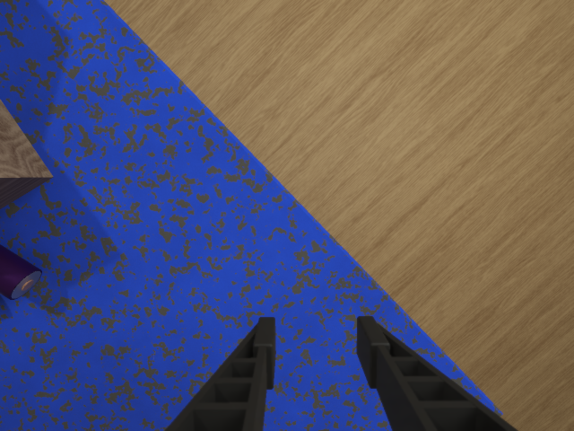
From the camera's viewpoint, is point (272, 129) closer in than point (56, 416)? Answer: No
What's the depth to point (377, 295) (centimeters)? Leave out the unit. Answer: 25.8
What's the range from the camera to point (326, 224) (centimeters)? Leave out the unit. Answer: 98.5
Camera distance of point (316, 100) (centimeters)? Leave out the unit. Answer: 93.7
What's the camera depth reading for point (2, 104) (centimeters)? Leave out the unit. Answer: 22.8
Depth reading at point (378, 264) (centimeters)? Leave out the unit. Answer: 100.7
